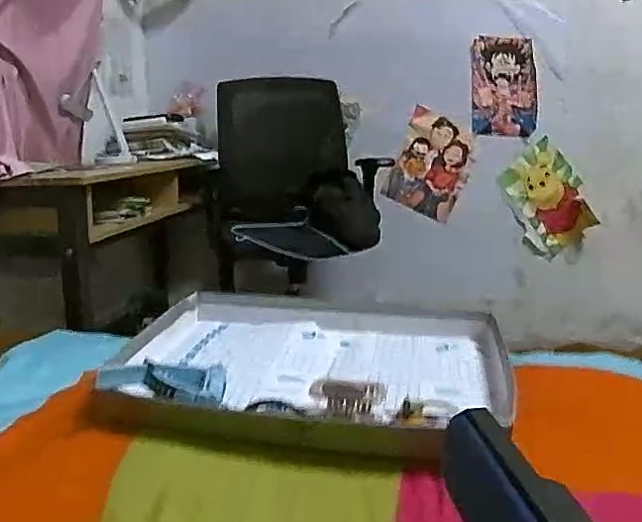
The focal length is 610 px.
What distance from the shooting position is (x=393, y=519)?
414 mm

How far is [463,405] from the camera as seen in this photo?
519mm

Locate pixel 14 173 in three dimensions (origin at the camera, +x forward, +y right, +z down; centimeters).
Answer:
(125.4, -69.5, -20.1)

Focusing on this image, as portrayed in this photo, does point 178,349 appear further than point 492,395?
Yes

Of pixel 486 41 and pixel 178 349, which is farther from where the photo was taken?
pixel 486 41

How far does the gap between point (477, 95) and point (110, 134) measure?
135.1 cm

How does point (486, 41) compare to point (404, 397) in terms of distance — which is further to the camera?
point (486, 41)

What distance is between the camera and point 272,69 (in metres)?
2.291

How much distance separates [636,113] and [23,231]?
7.057 ft

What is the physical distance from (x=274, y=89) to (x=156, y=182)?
0.701 meters

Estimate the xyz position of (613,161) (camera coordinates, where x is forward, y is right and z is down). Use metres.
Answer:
(2.144, 1.153, -0.361)

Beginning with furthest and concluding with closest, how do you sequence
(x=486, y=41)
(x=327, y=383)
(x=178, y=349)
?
(x=486, y=41) → (x=178, y=349) → (x=327, y=383)

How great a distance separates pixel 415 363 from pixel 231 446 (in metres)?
0.219

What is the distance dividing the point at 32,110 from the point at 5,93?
0.490 feet

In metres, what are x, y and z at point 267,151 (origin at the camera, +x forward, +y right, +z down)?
(2.088, -0.180, -0.381)

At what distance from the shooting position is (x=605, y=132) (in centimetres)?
212.8

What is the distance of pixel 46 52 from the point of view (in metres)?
1.593

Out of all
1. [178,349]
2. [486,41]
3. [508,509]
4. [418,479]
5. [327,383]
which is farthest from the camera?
[486,41]

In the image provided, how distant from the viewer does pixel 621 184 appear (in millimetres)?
2153

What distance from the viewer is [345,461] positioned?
0.459 metres

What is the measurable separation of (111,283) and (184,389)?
5.820 feet

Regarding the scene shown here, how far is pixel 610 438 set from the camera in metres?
0.482

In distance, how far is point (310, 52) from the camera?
2.253 metres
